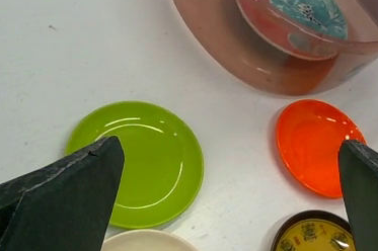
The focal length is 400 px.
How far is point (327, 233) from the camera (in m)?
0.496
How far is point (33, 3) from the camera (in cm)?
51.2
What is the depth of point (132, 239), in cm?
39.8
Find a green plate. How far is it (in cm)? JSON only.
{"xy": [144, 161], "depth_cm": 45.2}
